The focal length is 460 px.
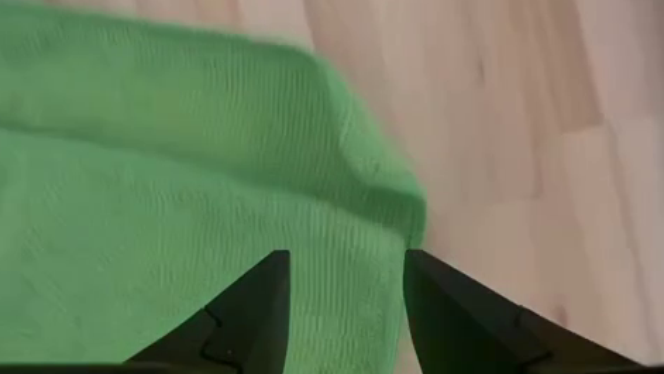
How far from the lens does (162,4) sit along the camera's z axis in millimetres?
161

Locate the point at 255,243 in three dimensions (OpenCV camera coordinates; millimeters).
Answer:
(-26, 19, 154)

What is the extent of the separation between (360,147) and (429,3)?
2.27 inches

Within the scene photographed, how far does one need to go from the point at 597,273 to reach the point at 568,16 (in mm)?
91

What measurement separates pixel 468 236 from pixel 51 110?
154 millimetres

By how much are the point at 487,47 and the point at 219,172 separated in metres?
0.104

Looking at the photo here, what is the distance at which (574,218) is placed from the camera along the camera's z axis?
16.3 centimetres

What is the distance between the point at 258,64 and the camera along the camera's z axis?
15.9cm

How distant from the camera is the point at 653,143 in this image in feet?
0.538

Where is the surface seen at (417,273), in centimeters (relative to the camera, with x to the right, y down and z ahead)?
(1.9, 1.9, 10.2)

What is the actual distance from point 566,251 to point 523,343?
0.366 feet

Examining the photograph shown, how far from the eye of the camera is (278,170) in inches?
6.22

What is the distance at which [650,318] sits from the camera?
6.39 inches

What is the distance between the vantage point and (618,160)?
0.164m

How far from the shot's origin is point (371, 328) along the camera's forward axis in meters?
0.152

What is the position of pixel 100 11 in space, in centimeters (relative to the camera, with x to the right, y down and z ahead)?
(-8.3, -6.2, 15.9)

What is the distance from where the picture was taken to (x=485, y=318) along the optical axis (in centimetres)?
7.4

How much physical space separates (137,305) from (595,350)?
5.50 inches
